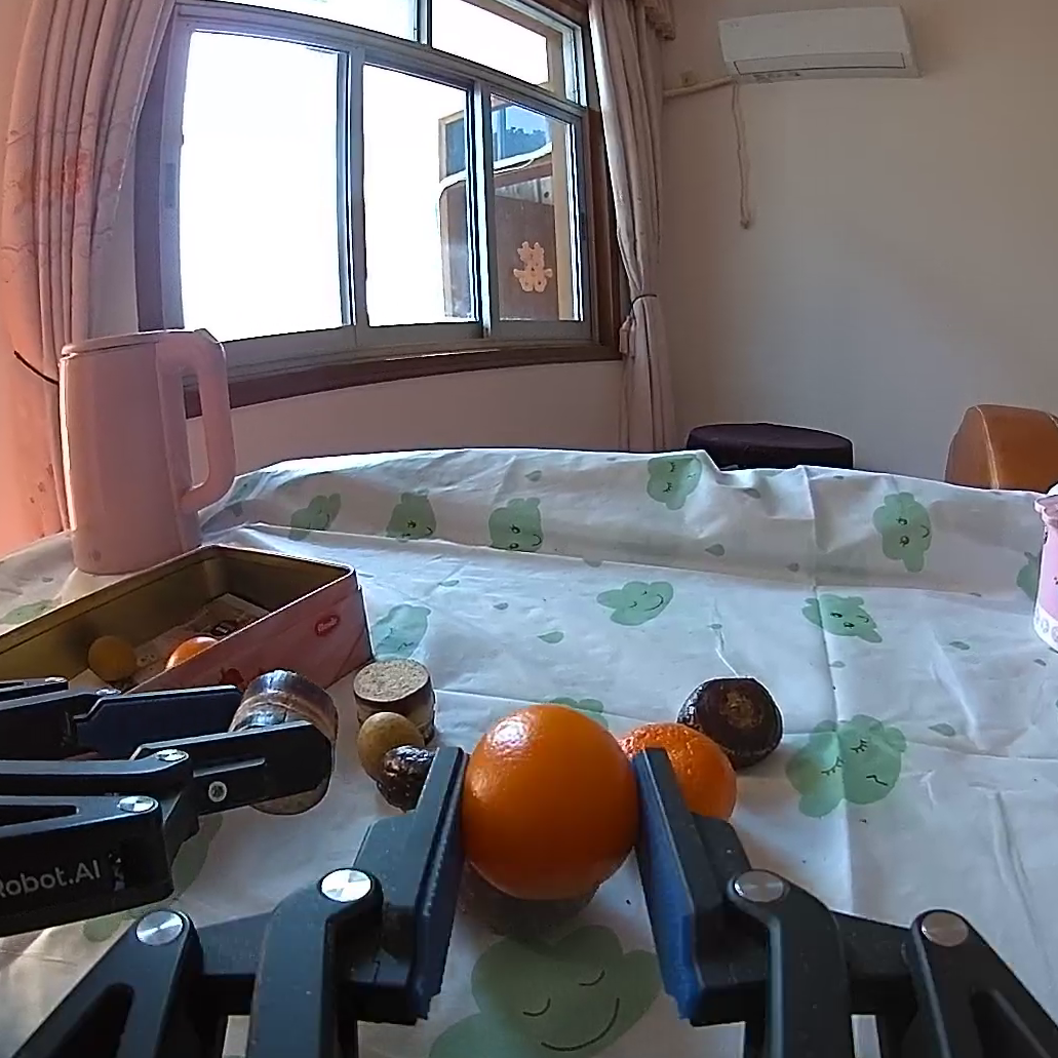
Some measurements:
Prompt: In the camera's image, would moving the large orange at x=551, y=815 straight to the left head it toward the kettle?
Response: Yes.

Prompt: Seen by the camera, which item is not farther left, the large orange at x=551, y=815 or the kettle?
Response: The large orange.

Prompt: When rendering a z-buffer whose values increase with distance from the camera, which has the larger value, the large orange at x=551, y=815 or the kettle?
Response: The kettle.

